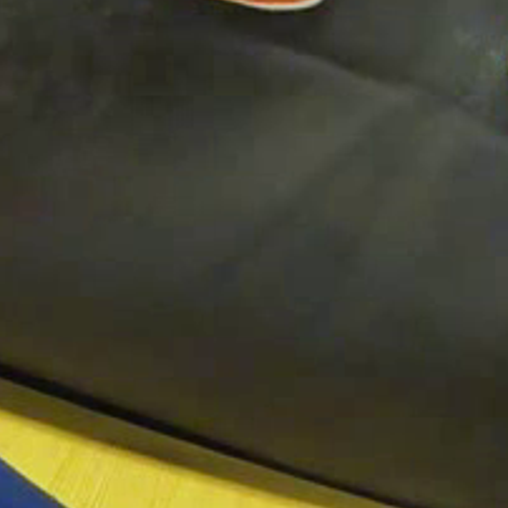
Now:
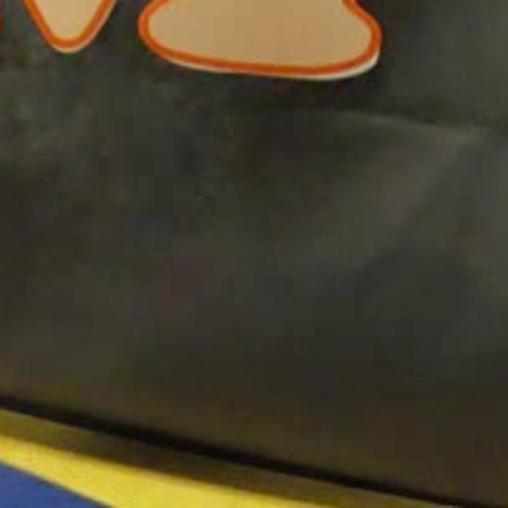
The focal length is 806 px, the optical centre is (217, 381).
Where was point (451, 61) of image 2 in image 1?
[401, 16]
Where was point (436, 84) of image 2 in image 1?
[379, 36]
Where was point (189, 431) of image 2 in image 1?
[29, 368]
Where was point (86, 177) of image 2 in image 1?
out of view
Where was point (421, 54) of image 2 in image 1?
[371, 2]
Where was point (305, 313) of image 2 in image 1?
[180, 256]
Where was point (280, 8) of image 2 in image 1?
out of view
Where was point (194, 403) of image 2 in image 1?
[40, 339]
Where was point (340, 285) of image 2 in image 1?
[224, 232]
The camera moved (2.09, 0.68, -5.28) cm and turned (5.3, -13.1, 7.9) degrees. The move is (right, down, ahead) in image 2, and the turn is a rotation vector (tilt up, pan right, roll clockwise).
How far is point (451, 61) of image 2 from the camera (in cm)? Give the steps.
Match in image 1: (401, 16)
Lens distortion: too large to triangulate
Depth ≈ 45.6 cm
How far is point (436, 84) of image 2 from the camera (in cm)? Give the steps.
Match in image 1: (379, 36)
Lens distortion: too large to triangulate
Depth ≈ 46.5 cm
